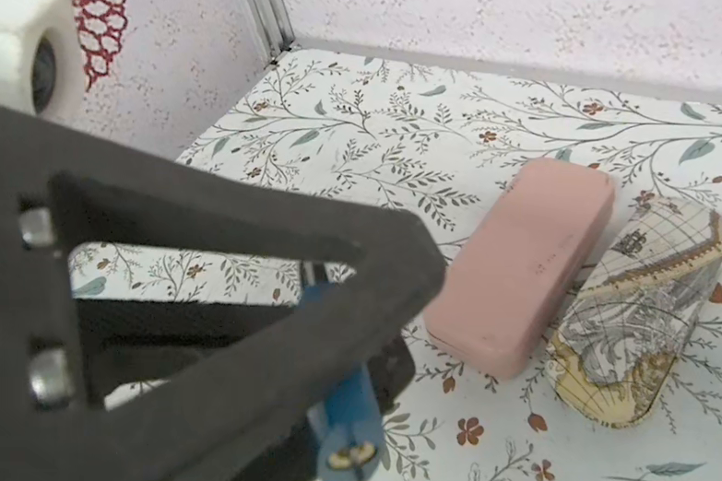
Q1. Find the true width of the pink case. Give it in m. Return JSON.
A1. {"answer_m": 0.069}

